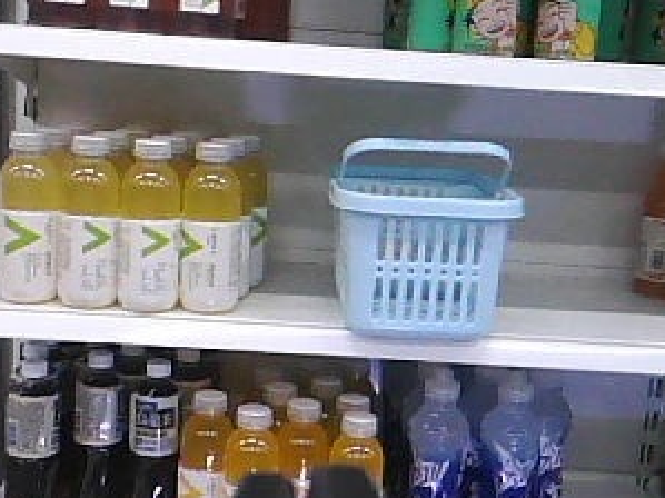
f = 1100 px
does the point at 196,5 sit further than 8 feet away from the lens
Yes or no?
no
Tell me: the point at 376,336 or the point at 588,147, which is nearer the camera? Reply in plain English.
Of the point at 376,336 and the point at 588,147, the lower depth value goes to the point at 376,336.
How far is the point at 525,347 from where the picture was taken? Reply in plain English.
In this image, the depth of the point at 525,347 is roughly 3.9 feet.
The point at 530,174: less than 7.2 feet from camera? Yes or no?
yes
